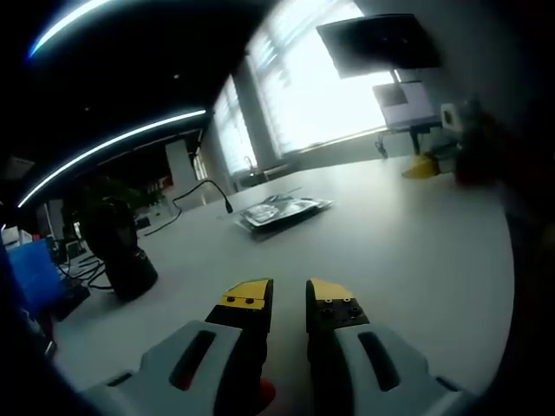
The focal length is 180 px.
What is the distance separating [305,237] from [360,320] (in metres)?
0.204

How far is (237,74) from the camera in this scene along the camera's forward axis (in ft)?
7.301

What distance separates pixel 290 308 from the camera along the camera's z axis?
0.130 m

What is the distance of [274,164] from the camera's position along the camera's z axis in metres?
2.314

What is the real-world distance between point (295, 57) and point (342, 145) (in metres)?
1.047

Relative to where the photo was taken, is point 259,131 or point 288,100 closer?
point 288,100

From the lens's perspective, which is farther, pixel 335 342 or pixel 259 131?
pixel 259 131

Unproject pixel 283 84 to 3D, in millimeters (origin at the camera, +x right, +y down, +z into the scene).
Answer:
(3, -1301, 1711)

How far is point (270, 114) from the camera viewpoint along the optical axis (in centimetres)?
207.3

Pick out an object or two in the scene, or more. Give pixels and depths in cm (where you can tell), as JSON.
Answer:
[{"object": "gooseneck microphone", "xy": [229, 206]}, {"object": "black stand scanner", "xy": [121, 251]}, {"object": "white table", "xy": [408, 251], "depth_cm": 13.9}]

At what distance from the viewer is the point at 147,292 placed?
209 millimetres

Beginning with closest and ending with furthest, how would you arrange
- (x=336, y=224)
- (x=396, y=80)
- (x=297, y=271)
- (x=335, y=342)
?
1. (x=335, y=342)
2. (x=297, y=271)
3. (x=336, y=224)
4. (x=396, y=80)

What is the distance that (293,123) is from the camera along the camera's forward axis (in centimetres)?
184.5

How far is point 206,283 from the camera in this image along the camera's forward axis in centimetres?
21.3

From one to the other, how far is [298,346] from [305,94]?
1869 millimetres

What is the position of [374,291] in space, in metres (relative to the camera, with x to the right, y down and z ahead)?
(0.069, 0.067, 0.114)

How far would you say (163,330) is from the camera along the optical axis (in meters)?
0.121

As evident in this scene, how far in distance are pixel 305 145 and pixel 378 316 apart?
1872mm
